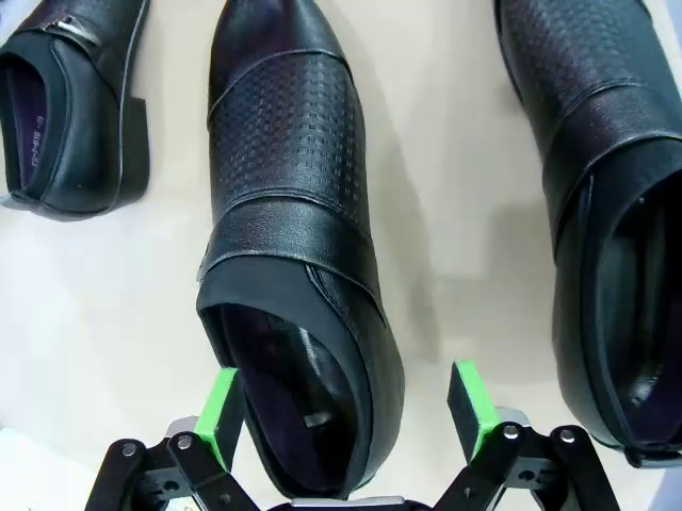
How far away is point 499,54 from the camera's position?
165 mm

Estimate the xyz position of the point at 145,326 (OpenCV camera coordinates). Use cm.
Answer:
(-15.8, 5.2, 28.6)

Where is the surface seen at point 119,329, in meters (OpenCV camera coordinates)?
(-0.192, 0.058, 0.298)

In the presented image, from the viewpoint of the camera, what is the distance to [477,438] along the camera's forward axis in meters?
0.097

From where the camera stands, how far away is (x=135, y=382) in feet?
1.019

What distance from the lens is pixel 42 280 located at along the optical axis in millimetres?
328

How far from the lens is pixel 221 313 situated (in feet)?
0.454

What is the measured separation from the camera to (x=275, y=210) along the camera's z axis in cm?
13.3

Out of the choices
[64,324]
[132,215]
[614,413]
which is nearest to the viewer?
[614,413]

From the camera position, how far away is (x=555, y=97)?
115mm

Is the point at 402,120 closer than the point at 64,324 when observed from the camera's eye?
Yes

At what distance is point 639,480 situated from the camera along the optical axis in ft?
0.630

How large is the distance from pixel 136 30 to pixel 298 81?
0.162m

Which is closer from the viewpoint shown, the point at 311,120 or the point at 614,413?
the point at 614,413

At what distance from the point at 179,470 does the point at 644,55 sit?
19.8cm

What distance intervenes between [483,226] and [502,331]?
0.061m

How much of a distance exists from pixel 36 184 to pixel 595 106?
26.9 centimetres

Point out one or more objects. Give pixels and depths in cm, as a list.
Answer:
- shoe [289, 213]: 13.2 cm
